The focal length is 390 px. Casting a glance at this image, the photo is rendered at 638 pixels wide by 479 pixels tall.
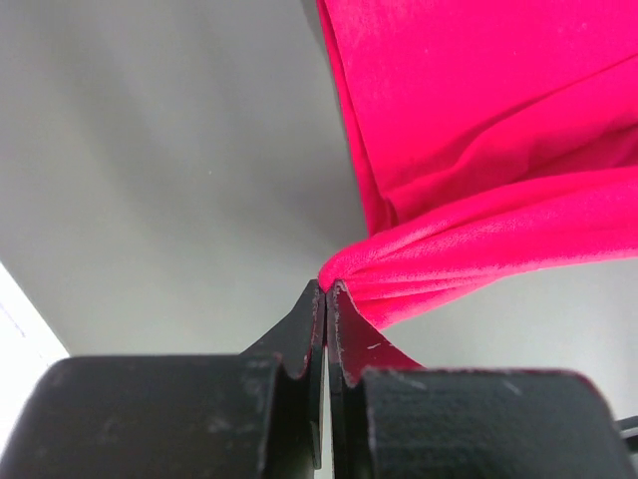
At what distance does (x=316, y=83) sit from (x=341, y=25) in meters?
0.030

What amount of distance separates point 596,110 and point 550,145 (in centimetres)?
2.7

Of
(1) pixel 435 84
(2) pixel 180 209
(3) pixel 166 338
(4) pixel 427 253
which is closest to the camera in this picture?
(4) pixel 427 253

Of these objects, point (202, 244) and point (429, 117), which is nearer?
point (429, 117)

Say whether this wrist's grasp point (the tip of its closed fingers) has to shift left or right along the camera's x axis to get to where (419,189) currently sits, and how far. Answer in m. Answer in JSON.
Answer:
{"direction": "right", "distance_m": 0.052}

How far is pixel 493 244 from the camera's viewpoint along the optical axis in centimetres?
17.1

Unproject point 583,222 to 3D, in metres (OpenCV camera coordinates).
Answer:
(0.118, -0.008, 0.175)

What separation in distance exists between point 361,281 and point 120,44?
0.169 m

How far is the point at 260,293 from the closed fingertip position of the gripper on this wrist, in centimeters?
11.1

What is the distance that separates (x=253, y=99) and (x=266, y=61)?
0.066ft

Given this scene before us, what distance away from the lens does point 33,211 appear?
0.740 ft

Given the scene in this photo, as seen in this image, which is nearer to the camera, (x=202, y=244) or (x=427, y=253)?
(x=427, y=253)

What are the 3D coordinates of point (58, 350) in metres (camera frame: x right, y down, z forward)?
(-0.182, 0.076, 0.263)

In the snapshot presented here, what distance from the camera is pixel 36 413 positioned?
32mm

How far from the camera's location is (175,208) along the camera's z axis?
0.748 ft

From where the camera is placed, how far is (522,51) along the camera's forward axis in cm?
19.7

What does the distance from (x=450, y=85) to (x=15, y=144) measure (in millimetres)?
237

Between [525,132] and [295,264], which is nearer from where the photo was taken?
[525,132]

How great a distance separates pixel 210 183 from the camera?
223 mm

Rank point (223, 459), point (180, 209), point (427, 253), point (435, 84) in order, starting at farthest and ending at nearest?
point (180, 209), point (435, 84), point (427, 253), point (223, 459)

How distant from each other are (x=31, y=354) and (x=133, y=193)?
145mm

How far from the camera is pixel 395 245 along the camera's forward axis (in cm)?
16.5

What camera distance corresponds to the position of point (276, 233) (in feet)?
0.772

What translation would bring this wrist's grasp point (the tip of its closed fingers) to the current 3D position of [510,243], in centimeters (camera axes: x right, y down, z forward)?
(8.2, -1.7, 2.3)

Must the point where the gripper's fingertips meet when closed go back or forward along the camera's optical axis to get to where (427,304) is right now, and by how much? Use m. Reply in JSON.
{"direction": "forward", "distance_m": 0.041}

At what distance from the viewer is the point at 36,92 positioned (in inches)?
7.94

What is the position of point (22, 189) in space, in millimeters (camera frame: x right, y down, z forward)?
(-173, -29, 220)
